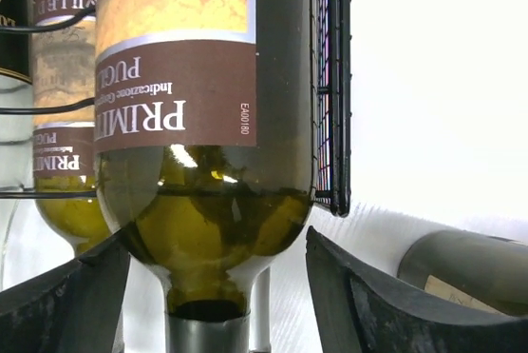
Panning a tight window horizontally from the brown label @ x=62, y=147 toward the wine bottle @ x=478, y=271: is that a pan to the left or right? Right.
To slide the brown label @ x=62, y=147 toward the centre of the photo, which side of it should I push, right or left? Left.
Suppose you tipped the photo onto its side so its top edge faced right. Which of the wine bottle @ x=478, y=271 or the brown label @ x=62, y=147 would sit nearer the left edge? The wine bottle.
